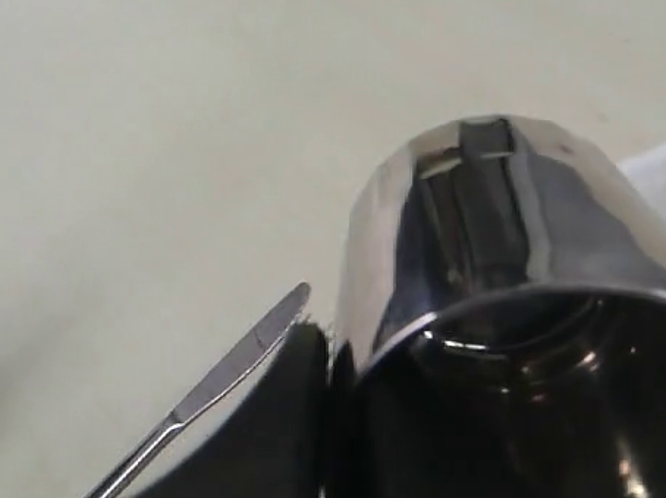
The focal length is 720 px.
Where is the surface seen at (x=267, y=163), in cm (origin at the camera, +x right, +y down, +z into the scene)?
(-4.0, -5.2, 43.4)

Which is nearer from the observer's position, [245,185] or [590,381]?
[590,381]

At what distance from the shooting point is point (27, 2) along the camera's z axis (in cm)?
58.4

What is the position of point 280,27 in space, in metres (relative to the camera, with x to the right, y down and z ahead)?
(-0.034, -0.146, 0.467)

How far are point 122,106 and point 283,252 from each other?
18.1 cm

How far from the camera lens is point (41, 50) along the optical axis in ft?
1.816

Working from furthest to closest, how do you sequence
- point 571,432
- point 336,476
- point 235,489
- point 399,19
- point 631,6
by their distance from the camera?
1. point 399,19
2. point 631,6
3. point 571,432
4. point 336,476
5. point 235,489

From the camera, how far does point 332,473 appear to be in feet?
0.329

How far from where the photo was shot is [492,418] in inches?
5.81

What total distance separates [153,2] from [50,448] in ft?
1.031

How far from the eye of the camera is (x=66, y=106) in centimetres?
52.1

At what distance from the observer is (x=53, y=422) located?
0.428m

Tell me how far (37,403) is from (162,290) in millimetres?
100

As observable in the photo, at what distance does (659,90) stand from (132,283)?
1.020 ft

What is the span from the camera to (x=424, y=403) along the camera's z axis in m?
0.091

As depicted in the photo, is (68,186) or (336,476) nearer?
(336,476)

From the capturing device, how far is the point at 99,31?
1.756 ft
